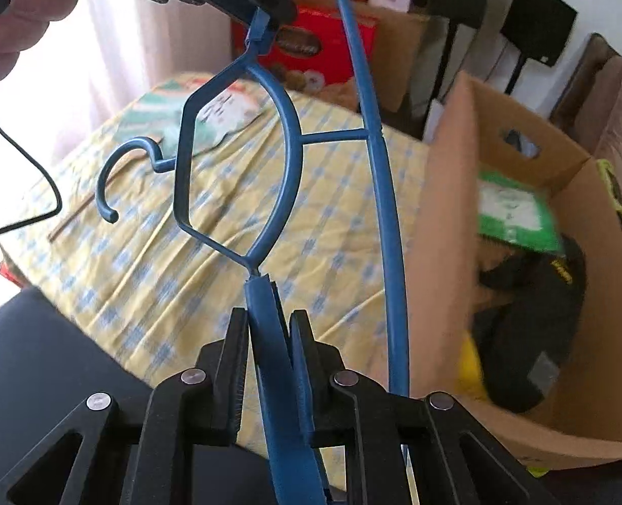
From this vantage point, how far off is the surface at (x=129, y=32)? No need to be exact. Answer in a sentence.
Measured from the camera, the surface at (x=129, y=32) is 33 cm away.
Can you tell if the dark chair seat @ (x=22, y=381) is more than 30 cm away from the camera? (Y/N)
N
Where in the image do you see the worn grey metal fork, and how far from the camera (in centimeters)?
I don't see the worn grey metal fork anywhere in the frame.
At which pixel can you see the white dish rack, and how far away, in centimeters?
I'd need a view that shows the white dish rack, and this one doesn't.
